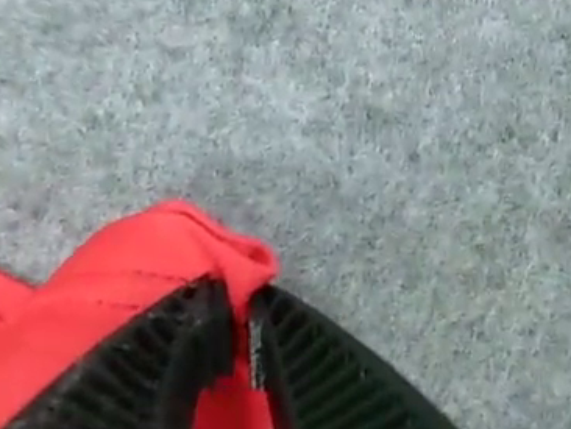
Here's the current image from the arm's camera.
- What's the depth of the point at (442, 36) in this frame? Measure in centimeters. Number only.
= 16.2
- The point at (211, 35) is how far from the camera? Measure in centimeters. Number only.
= 15.6
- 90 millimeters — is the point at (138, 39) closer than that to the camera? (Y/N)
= N
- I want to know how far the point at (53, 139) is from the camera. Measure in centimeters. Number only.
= 15.3
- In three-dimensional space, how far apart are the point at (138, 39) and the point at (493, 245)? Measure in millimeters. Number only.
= 93
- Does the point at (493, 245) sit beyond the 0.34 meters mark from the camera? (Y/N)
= N
